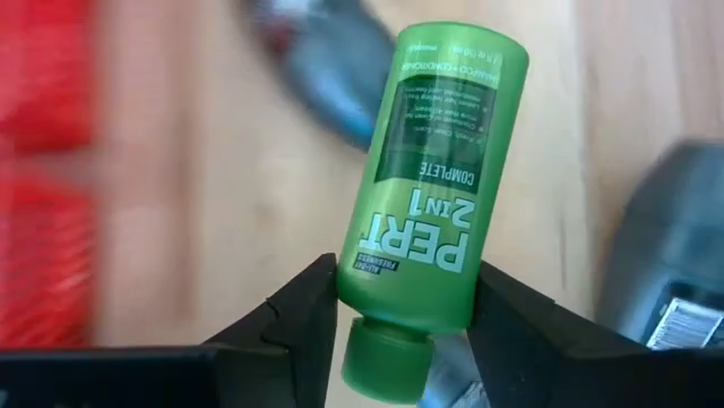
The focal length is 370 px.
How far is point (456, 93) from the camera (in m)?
0.087
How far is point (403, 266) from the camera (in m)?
0.085
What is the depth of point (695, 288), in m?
0.130
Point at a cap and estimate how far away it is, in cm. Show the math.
Location: (388, 363)
Opposite edges: (345, 351), (426, 373)
Span in the image = √((426 - 345)² + (373 - 351)²) = 84 px
True span ≈ 2.0 cm
Distance = focal length × true span / span in the image = 370 × 2.0 / 84 = 8.8 cm
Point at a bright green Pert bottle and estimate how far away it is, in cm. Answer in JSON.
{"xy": [439, 170], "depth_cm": 8.7}
